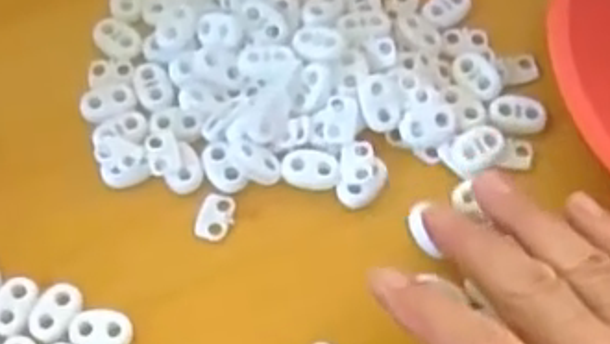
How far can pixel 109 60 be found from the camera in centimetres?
43.0

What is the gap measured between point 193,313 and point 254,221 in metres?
0.04

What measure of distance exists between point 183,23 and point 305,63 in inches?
2.14

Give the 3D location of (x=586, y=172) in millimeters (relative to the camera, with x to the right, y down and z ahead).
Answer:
(106, 0, 404)

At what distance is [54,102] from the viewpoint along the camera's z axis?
421 millimetres

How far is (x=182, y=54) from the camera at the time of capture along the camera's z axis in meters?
0.42

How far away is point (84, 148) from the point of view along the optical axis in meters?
0.41

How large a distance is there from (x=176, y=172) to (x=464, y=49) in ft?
0.42

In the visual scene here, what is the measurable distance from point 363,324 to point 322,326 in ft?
0.05

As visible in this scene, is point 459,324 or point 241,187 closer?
point 459,324

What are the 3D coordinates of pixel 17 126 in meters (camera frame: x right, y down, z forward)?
(-0.114, -0.018, 0.415)

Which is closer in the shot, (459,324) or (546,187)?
(459,324)

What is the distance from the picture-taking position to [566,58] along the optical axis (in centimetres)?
40.7

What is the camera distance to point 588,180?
1.322 ft

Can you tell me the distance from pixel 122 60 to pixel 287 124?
0.08m

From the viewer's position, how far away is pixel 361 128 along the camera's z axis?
1.343ft

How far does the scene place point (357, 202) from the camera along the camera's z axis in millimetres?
402

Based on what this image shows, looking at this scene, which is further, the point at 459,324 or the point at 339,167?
the point at 339,167

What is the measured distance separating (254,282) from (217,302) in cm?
1.6

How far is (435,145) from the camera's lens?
41.2 cm

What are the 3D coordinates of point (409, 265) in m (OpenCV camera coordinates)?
(0.039, 0.035, 0.395)
